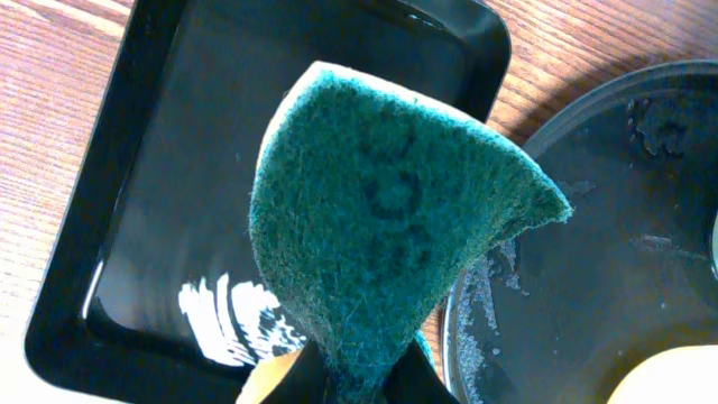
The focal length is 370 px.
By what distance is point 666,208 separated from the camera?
0.895 ft

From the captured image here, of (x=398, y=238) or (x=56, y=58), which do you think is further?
(x=56, y=58)

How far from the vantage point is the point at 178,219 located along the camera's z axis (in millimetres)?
221

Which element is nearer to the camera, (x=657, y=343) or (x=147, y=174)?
(x=147, y=174)

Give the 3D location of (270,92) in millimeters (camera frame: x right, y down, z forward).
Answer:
(-55, -67, 221)

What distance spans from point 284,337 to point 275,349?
0.010 m

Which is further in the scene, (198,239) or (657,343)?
(657,343)

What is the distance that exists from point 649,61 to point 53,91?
0.387 metres

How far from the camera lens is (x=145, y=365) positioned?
223 mm

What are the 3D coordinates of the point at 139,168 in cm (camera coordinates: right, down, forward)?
(-13.2, -2.0, 21.5)

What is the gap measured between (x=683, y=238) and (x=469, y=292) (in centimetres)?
17.8

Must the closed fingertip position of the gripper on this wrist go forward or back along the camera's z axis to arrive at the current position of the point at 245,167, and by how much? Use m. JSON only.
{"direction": "forward", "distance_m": 0.129}

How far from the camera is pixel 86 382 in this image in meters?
0.200

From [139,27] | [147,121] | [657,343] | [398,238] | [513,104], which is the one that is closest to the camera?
[398,238]

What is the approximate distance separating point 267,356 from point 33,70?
0.712 feet

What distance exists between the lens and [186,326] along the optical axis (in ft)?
0.755

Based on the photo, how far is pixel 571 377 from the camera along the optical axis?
278 mm

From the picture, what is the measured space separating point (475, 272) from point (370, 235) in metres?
0.207

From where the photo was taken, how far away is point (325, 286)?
0.229 feet

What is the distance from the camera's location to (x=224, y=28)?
8.37 inches

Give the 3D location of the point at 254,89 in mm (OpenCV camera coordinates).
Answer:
(-65, -68, 219)

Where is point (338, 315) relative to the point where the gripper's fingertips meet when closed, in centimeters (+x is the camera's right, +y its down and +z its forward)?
(-0.4, -1.2, -2.5)

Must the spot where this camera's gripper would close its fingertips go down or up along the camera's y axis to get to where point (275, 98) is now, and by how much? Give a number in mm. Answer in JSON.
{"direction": "up", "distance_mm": 97}

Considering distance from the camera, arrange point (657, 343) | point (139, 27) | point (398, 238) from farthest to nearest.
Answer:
point (657, 343) > point (139, 27) > point (398, 238)

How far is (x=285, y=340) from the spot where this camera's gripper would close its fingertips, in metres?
0.164

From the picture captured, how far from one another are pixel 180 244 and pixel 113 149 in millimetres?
65

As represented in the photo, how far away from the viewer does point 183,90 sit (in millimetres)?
213
